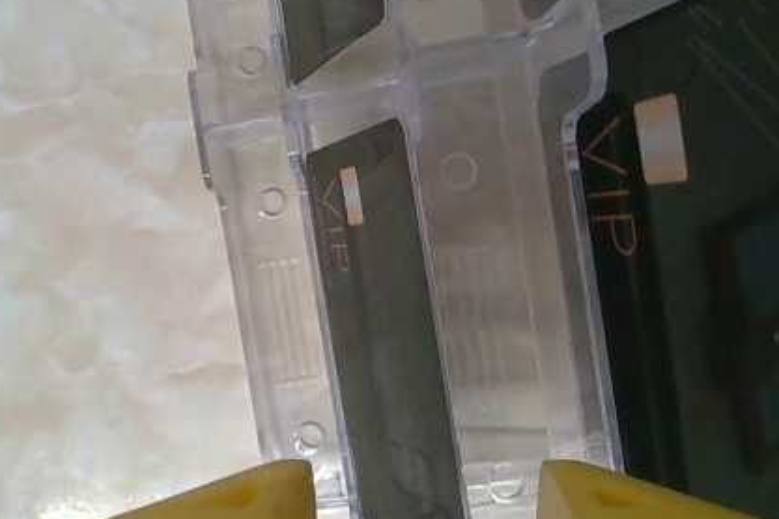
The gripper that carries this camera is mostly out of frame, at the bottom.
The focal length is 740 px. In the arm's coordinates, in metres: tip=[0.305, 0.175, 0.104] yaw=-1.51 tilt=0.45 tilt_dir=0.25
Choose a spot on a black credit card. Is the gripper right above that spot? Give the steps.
Black credit card: at (395, 400)
Where the gripper would land: (440, 431)
Offset right in the picture: about -0.009 m
Offset up in the picture: about 0.003 m
Picture right, in the arm's axes = (cos(yaw), sin(yaw)) = (cos(-1.51), sin(-1.51)) = (0.061, -0.998)
Picture up, in the arm's axes = (-sin(yaw), cos(yaw)) = (0.998, 0.061)
Move = offset right * picture right + offset up * picture up = -0.009 * (0.061, -0.998) + 0.003 * (0.998, 0.061) = (0.002, 0.009) m
New position = tip + move = (0.305, 0.175) + (0.002, 0.009) = (0.307, 0.184) m
Length of the move = sqrt(0.002^2 + 0.009^2) = 0.009 m
Lined up (within 0.02 m)? 0.009 < 0.02, so yes
